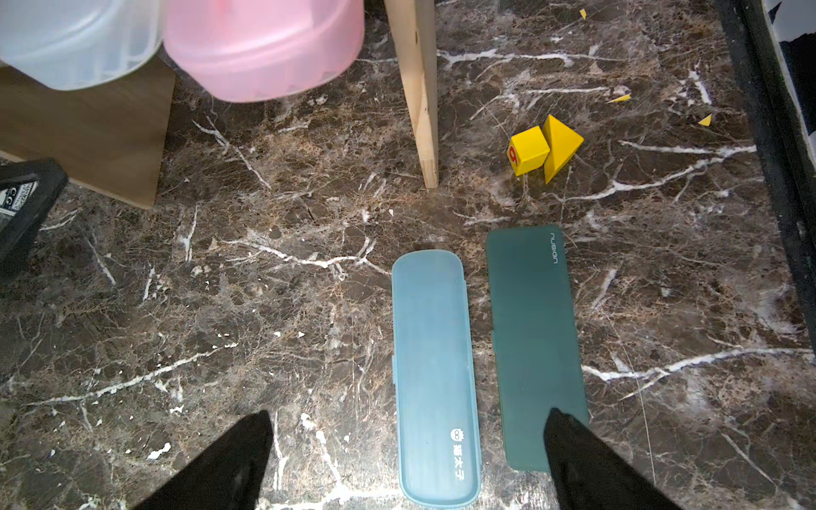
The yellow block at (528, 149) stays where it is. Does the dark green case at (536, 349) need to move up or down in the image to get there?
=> Up.
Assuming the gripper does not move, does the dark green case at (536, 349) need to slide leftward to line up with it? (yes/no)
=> Yes.
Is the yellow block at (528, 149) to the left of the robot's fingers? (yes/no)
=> No.
